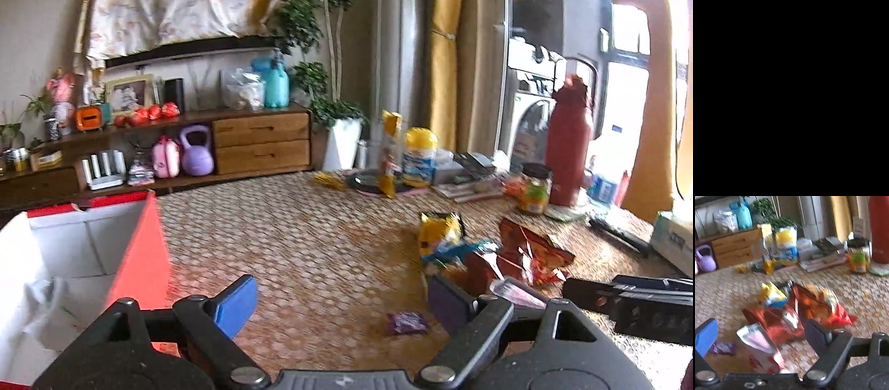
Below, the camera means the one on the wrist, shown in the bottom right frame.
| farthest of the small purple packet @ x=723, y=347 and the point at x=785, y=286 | The point at x=785, y=286. |
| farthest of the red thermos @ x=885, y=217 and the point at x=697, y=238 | The point at x=697, y=238. |
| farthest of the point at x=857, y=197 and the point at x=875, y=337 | The point at x=857, y=197. |
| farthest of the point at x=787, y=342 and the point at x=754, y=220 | The point at x=754, y=220. |
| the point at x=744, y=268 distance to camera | 63 centimetres. |
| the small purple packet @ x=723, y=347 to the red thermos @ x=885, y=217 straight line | 49 centimetres. |
